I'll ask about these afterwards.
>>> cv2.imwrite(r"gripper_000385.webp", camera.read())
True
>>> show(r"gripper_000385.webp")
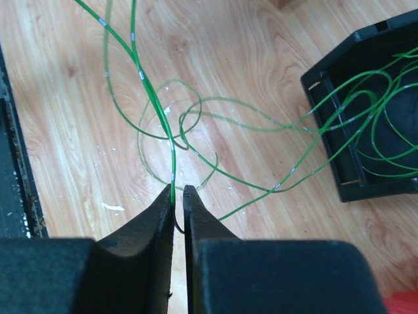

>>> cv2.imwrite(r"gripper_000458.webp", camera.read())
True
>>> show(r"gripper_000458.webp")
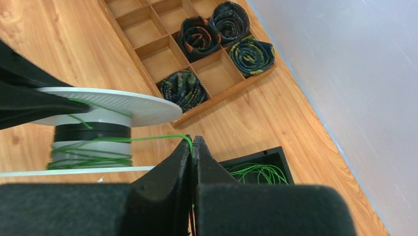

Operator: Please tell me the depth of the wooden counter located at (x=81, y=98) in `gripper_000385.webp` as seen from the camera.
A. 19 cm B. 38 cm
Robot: B
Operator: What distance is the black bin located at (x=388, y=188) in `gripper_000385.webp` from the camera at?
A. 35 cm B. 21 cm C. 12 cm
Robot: B
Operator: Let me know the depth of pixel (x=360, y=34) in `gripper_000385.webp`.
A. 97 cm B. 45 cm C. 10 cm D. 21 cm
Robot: D
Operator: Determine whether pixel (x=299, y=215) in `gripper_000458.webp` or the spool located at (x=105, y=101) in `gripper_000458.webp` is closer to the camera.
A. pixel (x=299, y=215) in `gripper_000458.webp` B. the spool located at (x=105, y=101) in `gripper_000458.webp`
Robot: A
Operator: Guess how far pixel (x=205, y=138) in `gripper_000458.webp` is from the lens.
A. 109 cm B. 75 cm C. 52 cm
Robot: C
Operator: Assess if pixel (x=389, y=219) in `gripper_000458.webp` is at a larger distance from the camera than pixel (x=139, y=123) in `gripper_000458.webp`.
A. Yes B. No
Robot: A
